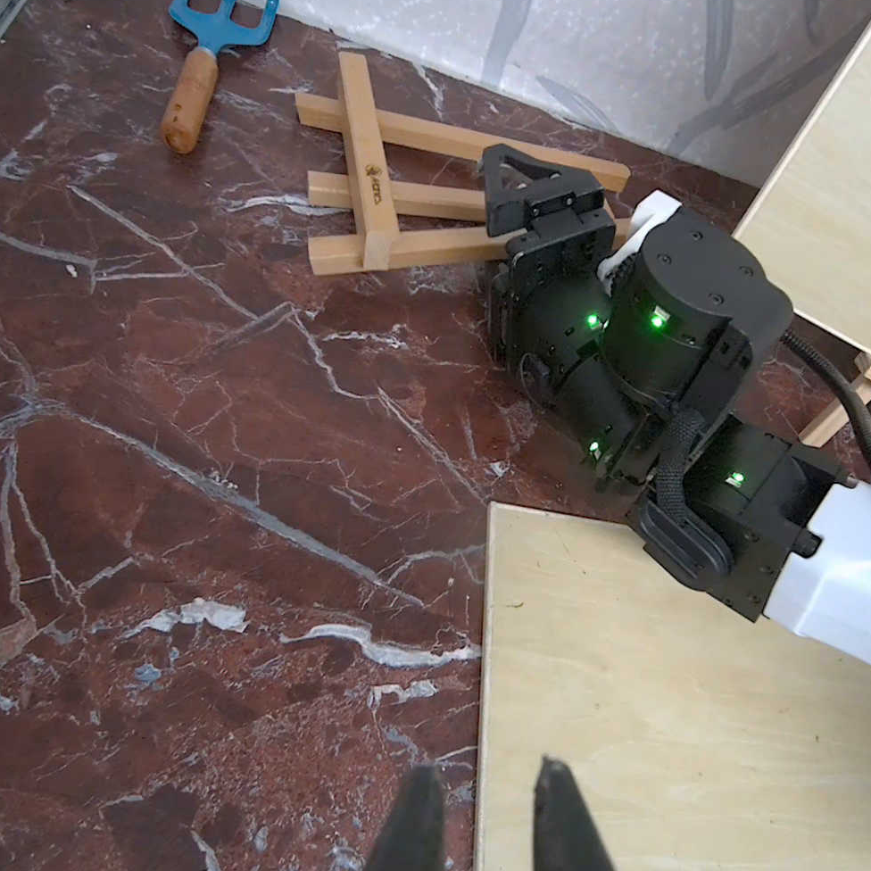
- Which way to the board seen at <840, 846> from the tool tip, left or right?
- For the board seen at <840, 846>, it's right.
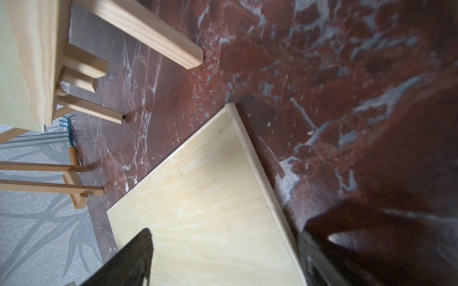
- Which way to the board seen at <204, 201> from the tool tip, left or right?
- For the board seen at <204, 201>, it's left.
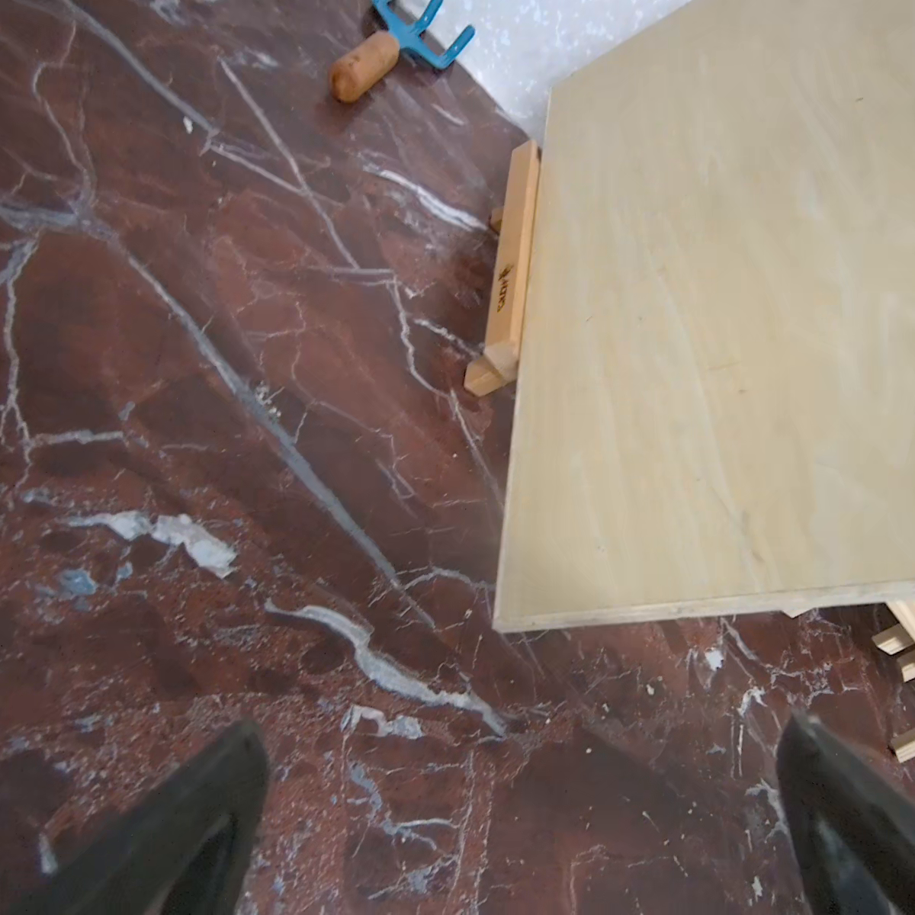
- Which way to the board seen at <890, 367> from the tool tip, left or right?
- For the board seen at <890, 367>, it's right.
